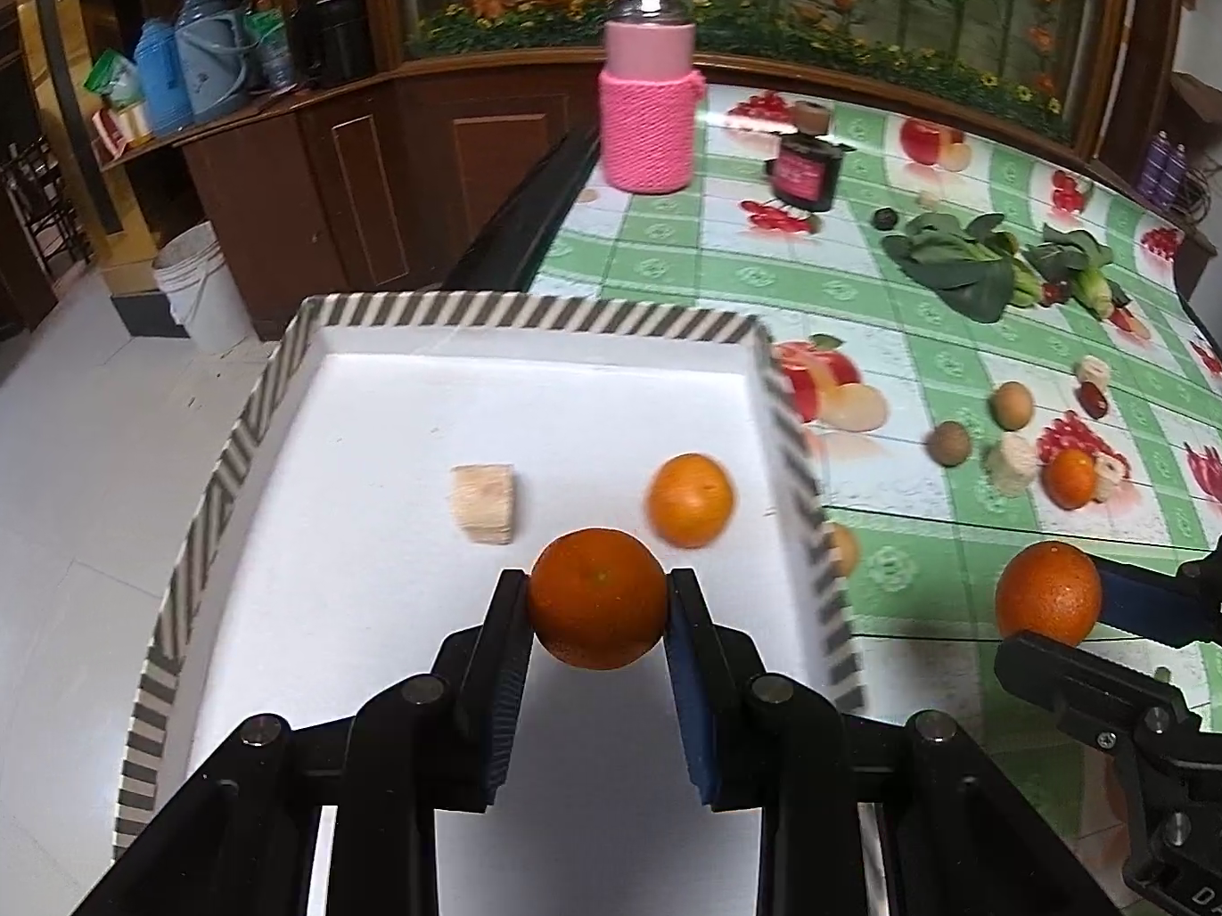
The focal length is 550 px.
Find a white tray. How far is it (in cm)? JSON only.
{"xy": [534, 323], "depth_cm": 25.2}
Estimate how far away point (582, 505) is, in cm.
21.5
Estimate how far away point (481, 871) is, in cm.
12.7
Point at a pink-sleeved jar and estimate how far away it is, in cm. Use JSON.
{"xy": [647, 101], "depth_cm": 35.1}
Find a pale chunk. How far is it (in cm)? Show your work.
Location: (485, 503)
Endpoints: (450, 504), (515, 504)
Size in the image = 515 - 450 = 65 px
Physical size ≈ 2.3 cm
Depth = focal length × physical size / size in the image = 550 × 2.3 / 65 = 19.5 cm
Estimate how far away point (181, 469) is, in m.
1.165
